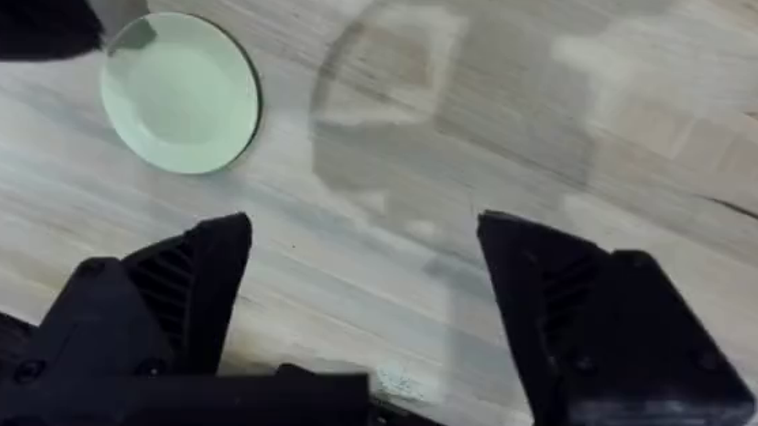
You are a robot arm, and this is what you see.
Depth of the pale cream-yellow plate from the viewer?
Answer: Its depth is about 35.9 centimeters.
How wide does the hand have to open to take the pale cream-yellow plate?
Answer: Around 11.8 centimeters, I'd say.
